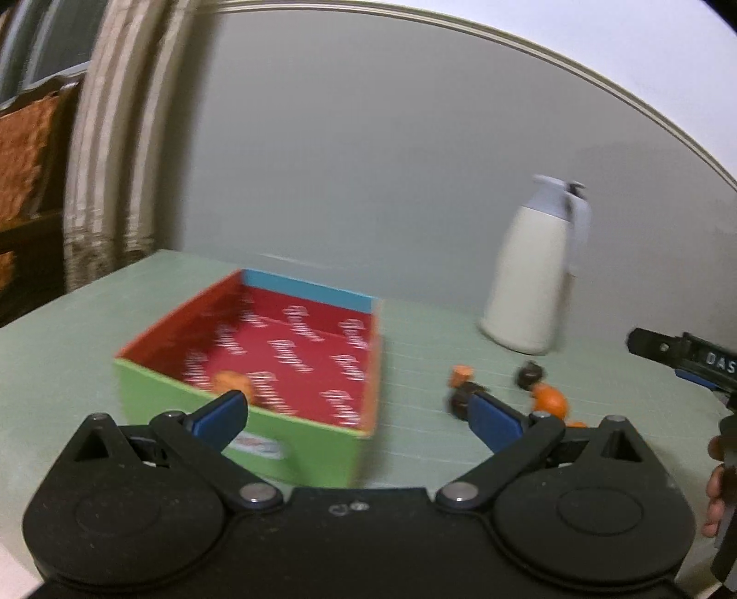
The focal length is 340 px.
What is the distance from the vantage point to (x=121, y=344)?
281mm

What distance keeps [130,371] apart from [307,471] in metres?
0.124

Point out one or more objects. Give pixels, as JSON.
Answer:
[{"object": "wooden chair", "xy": [28, 157]}]

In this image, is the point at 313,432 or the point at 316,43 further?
the point at 316,43

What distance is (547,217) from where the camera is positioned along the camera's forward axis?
419mm

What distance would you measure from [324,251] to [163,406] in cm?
46.9

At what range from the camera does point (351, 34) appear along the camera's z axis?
47.5cm

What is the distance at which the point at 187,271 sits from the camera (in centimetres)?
50.5

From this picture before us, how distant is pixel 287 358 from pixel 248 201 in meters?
0.387

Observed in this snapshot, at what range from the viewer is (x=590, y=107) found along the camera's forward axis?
0.468 m

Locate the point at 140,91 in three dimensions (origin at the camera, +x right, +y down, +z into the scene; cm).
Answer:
(-40.8, -40.8, 43.4)

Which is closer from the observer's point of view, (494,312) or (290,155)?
(494,312)

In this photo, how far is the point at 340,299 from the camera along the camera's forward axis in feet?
1.283

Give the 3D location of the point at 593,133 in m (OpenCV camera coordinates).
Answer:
(0.446, -0.347, 0.486)

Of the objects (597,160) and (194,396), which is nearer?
(194,396)

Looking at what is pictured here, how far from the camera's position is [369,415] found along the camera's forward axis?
196 millimetres

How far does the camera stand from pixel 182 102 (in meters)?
0.531

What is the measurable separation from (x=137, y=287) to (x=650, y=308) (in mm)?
988
